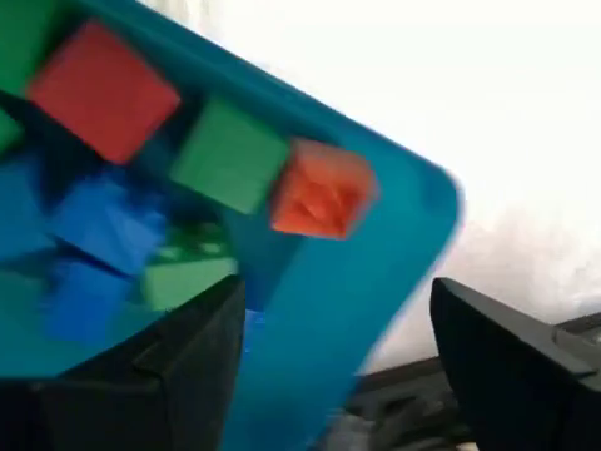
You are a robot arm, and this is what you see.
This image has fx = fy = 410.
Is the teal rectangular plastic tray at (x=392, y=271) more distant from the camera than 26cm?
No
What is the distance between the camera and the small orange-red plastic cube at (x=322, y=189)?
15.1cm
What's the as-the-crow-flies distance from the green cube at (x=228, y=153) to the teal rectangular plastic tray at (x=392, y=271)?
7.0cm
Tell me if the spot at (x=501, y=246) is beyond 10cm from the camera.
Yes
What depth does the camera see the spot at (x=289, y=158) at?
14.8cm
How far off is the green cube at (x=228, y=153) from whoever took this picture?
13.5cm
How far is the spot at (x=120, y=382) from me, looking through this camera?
5.6cm
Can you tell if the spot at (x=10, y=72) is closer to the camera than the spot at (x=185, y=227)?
Yes
